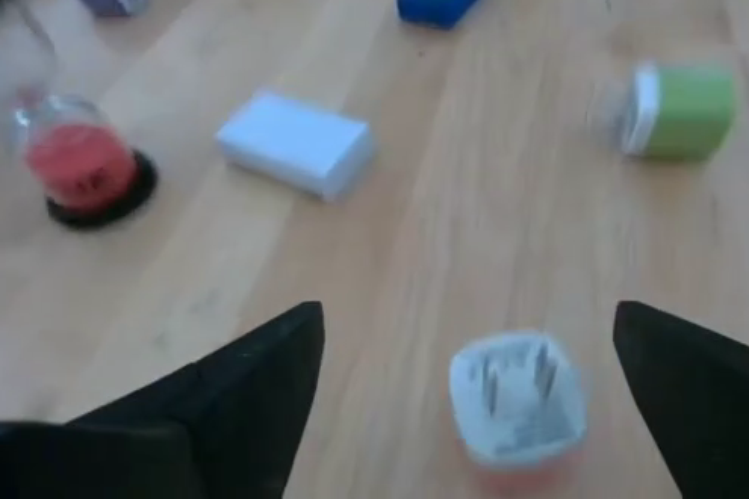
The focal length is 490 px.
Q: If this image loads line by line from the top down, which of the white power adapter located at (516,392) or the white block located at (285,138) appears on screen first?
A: the white block
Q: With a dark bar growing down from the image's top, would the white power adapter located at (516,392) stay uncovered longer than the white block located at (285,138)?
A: yes
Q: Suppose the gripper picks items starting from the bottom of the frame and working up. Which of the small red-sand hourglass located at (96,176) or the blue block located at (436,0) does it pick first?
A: the small red-sand hourglass
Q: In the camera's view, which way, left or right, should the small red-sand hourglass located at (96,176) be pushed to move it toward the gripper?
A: right
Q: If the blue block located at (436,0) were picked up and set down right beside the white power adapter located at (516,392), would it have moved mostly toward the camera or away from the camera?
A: toward the camera
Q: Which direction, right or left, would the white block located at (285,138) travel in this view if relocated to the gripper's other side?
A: right
